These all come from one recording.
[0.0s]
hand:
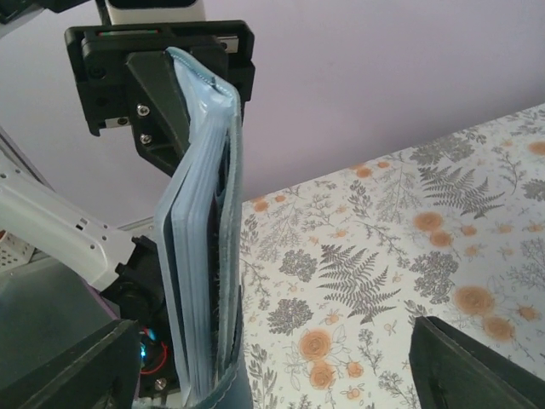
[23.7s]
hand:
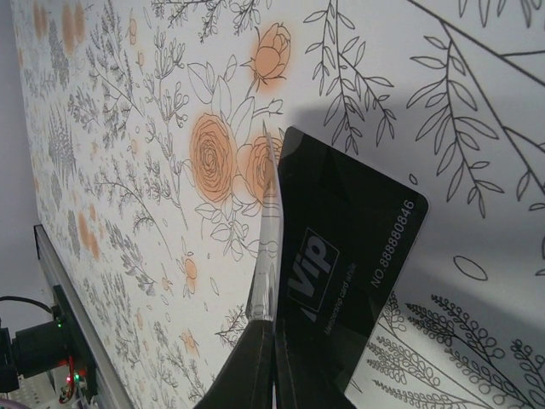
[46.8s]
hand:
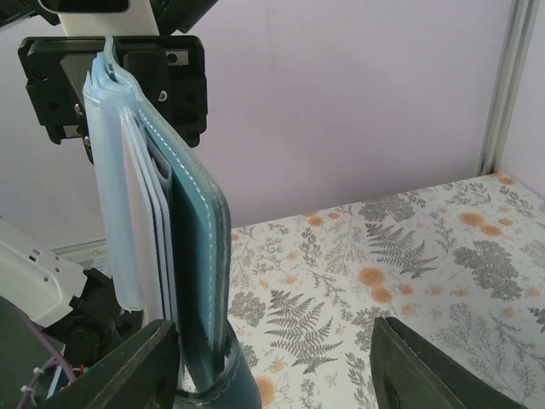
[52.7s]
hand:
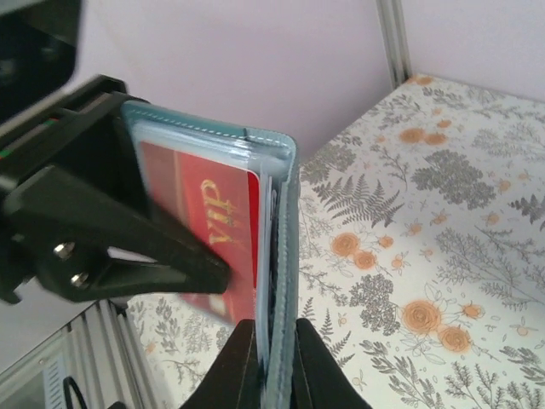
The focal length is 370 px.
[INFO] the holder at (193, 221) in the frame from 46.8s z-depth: 0.09 m
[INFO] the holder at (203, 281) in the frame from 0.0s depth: 0.09 m
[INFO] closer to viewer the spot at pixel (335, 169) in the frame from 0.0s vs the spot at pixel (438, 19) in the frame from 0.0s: the spot at pixel (438, 19) in the frame from 0.0s
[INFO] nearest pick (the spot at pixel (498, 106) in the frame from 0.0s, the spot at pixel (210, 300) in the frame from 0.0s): the spot at pixel (210, 300) in the frame from 0.0s
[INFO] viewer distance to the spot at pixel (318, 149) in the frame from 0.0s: 0.73 m
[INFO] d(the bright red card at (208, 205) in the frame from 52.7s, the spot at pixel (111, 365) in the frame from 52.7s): 0.52 m
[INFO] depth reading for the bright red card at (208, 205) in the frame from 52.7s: 0.14 m
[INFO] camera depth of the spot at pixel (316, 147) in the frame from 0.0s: 0.73 m
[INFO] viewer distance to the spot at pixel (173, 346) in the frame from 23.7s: 0.23 m
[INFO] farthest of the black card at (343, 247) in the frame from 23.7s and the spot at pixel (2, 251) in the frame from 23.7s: the spot at pixel (2, 251) in the frame from 23.7s
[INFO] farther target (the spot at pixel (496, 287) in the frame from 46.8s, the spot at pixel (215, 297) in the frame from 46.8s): the spot at pixel (496, 287) in the frame from 46.8s
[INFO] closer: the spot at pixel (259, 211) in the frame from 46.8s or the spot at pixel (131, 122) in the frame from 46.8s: the spot at pixel (131, 122) in the frame from 46.8s
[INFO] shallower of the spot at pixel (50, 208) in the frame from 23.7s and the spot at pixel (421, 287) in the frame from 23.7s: the spot at pixel (421, 287) in the frame from 23.7s
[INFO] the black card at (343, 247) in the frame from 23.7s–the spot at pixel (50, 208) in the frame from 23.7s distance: 0.57 m
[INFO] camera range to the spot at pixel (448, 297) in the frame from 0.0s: 0.44 m
